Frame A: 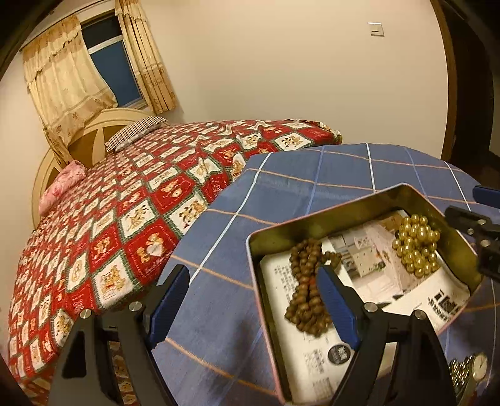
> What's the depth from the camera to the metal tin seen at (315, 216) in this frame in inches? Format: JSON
{"value_in": 6.9}
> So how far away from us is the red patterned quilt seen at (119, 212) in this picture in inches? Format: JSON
{"value_in": 14.4}
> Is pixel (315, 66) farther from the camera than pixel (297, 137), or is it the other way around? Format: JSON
{"value": "pixel (315, 66)"}
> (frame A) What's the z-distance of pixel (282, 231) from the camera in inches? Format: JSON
{"value_in": 7.1}
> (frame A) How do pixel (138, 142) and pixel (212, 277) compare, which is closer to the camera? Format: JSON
{"value": "pixel (212, 277)"}
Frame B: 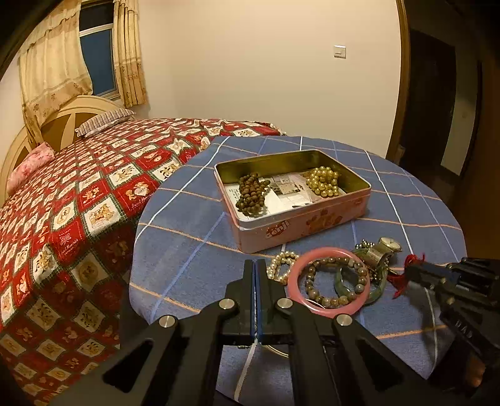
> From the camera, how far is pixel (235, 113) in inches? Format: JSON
{"value_in": 67.5}
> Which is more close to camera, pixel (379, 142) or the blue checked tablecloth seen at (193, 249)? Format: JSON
{"value": "blue checked tablecloth seen at (193, 249)"}
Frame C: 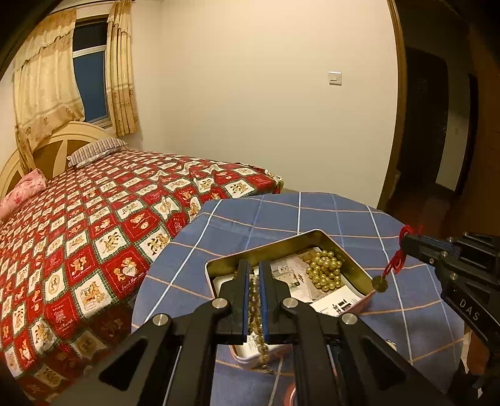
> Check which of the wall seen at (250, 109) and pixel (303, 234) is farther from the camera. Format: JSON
{"value": "wall seen at (250, 109)"}
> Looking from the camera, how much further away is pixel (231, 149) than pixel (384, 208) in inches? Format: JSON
{"value_in": 22.1}
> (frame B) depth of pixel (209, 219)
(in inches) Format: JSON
{"value_in": 10.2}
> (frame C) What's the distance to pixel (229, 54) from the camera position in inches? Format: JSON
{"value_in": 49.4}
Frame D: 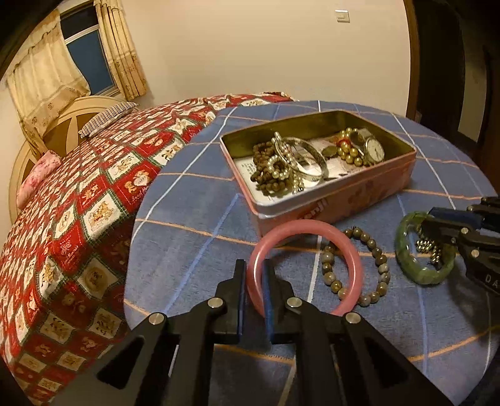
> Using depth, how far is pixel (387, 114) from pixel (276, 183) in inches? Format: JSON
{"value_in": 14.9}
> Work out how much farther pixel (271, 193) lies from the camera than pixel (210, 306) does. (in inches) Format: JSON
{"value_in": 5.1}
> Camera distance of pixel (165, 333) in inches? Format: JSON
{"value_in": 2.2}
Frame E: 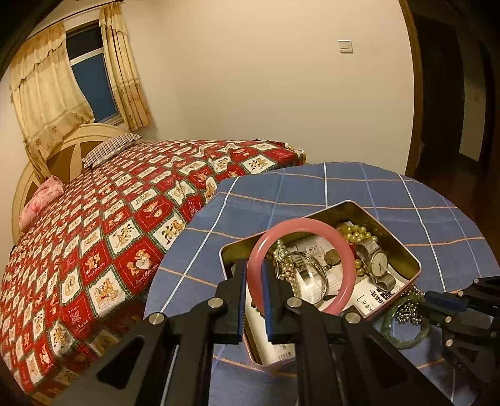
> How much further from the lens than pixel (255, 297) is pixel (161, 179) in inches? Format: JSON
{"value_in": 17.2}
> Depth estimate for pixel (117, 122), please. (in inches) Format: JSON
{"value_in": 60.6}
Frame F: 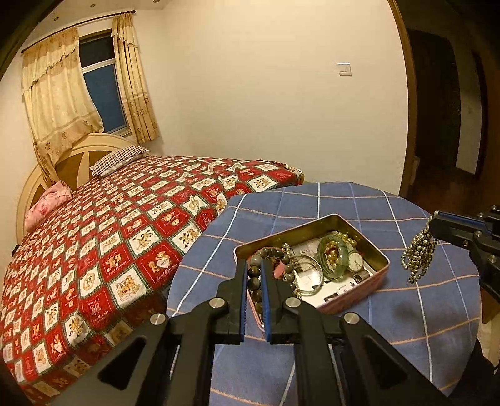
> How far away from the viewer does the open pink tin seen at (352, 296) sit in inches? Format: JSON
{"value_in": 8.3}
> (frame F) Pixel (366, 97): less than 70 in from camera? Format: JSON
{"value": true}
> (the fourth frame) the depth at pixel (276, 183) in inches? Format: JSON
{"value_in": 7.4}
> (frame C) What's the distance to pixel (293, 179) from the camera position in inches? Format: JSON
{"value_in": 62.0}
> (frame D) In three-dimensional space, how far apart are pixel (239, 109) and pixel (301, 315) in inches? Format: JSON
{"value_in": 16.3}
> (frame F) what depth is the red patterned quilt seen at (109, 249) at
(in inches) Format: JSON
{"value_in": 15.9}
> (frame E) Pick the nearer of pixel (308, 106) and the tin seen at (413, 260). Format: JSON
{"value": "tin seen at (413, 260)"}
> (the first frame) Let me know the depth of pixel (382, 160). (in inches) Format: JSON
{"value_in": 11.2}
